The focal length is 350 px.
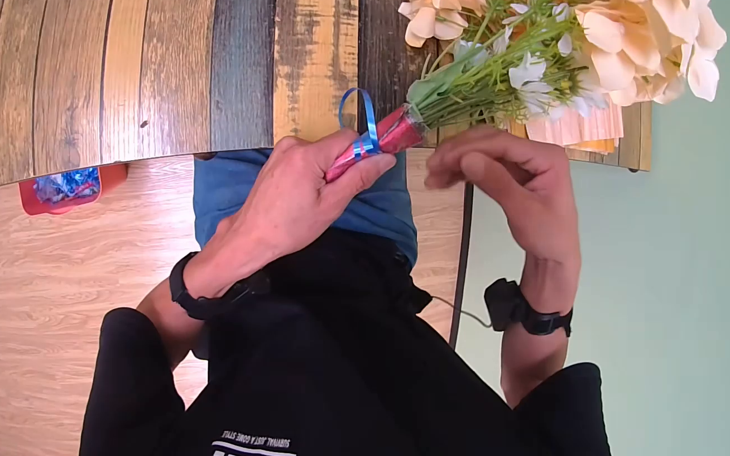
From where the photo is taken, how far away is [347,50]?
296 millimetres

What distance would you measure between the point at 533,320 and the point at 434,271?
38.99 inches

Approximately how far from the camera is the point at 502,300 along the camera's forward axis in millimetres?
333

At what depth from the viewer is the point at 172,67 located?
24.6 centimetres

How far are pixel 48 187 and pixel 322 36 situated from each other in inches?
36.64

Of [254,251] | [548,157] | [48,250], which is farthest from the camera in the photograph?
[48,250]

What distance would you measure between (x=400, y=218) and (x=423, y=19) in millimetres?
351

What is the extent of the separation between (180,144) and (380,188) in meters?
0.361

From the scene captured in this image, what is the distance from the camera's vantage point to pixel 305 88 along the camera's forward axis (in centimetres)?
29.2

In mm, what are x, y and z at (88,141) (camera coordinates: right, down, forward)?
(-249, -82, 231)

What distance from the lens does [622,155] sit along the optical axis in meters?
0.476

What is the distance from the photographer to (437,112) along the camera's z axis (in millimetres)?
224

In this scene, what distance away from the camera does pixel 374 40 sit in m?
0.302

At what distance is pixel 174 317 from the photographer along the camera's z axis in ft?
0.910

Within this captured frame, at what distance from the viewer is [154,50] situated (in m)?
0.235

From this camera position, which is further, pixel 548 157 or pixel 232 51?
pixel 232 51

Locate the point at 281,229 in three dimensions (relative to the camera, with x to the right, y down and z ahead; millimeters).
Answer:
(-60, 1, 243)

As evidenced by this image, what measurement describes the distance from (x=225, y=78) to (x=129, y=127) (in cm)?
9.8

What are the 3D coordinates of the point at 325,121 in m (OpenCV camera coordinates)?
(-0.036, -0.098, 0.305)

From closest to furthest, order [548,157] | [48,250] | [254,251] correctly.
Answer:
1. [548,157]
2. [254,251]
3. [48,250]

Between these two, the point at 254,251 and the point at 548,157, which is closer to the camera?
the point at 548,157

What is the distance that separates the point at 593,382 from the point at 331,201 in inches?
12.49
